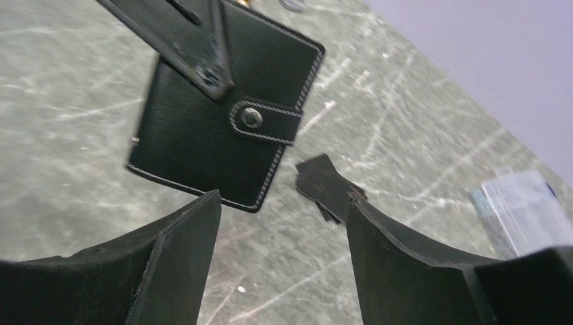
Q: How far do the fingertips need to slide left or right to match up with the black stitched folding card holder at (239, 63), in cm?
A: 2.2 centimetres left
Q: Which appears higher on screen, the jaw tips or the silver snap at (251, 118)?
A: the silver snap at (251, 118)
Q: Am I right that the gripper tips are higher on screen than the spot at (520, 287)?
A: yes
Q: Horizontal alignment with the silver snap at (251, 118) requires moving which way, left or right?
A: left
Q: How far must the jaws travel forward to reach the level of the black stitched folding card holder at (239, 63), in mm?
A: 57 millimetres
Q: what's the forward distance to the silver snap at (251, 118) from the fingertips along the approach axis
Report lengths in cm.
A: 3.9 centimetres
